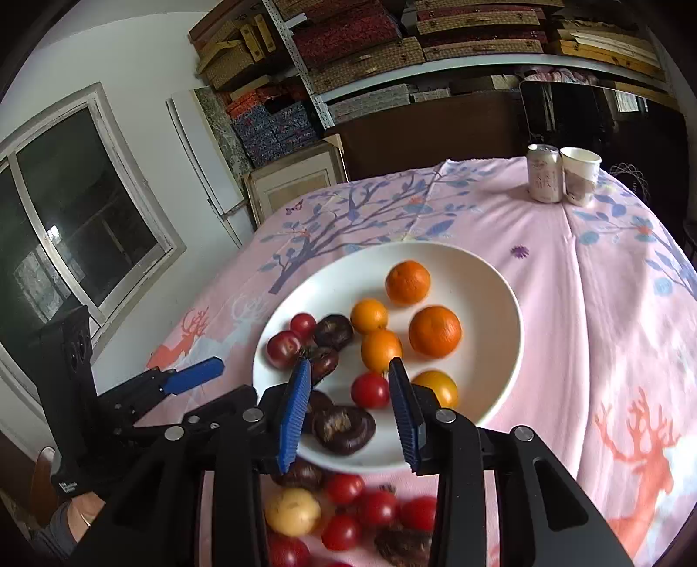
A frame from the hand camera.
[request] Let me know how far beyond the point at (430, 398) the loose tomatoes at pixel (375, 510) sits along the viewing direction. Report lengths in mm. Number only.
[reply] 44
[request] Need depth of the point at (266, 105) from the camera. Report lengths in mm. Number only.
[reply] 1233
[request] Which is more close to camera, the point at (465, 283) or the point at (218, 175)?
[reply] point at (465, 283)
